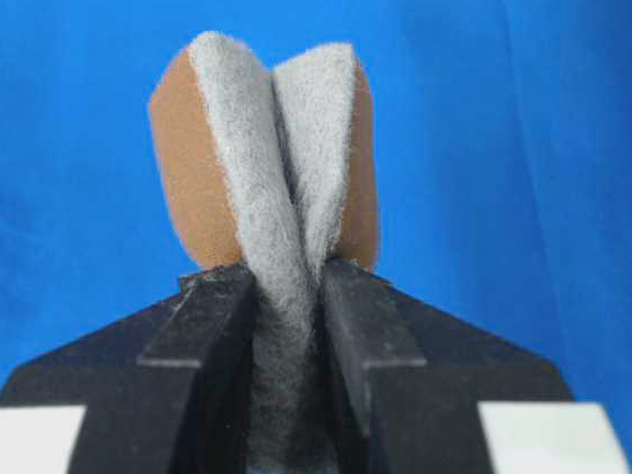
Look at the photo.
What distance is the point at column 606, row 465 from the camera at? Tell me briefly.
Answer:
Depth: 6.6 centimetres.
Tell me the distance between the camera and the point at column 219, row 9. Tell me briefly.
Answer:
Somewhere near 39.5 centimetres.
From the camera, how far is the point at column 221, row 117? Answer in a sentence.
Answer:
The depth is 15.0 centimetres.
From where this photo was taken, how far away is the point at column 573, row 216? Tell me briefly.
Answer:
About 36.7 centimetres from the camera.
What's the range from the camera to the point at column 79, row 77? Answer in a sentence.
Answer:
It's roughly 36.5 centimetres from the lens.
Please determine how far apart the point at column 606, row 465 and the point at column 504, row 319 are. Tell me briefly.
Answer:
~28.0 centimetres
